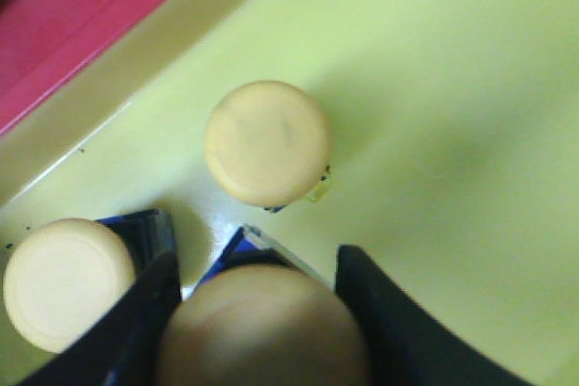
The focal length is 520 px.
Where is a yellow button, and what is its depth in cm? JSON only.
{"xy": [269, 138], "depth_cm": 15.4}
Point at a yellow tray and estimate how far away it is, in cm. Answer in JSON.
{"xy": [439, 26], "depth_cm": 22.7}
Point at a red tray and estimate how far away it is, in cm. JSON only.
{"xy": [60, 15], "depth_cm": 24.4}
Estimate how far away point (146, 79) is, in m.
0.23
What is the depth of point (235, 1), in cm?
23.3
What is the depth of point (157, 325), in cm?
8.7
